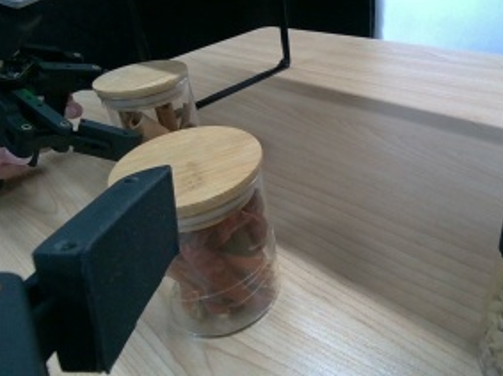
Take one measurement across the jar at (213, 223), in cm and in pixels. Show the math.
Physical size ≈ 10.3 cm
Edge pixels: (170, 133), (258, 317)
Apparent size = √((258 - 170)² + (317 - 133)²) = 204 px
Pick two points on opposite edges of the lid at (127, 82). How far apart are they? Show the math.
Physical size ≈ 6.1 cm
Edge pixels: (96, 91), (185, 68)
Apparent size = √((185 - 96)² + (91 - 68)²) = 92 px
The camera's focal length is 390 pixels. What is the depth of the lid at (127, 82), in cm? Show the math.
Distance from the camera = focal length × physical size / apparent size = 390 × 6.1 / 92 = 25.9 cm
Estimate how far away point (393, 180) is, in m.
0.291
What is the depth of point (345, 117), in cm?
38.3
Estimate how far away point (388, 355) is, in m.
0.176
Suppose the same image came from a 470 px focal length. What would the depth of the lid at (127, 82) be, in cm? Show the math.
Distance from the camera = focal length × physical size / apparent size = 470 × 6.1 / 92 = 31.2 cm
